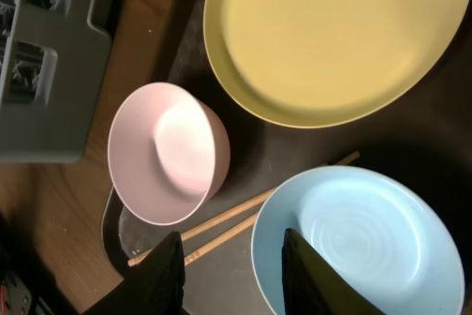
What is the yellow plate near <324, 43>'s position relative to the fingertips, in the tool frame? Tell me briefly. That's 0.073 meters right, 0.046 meters up and 0.169 meters forward.
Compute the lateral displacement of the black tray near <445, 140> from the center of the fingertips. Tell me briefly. Around 0.140 meters right.
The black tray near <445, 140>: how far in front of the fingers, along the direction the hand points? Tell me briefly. Around 0.107 meters forward.
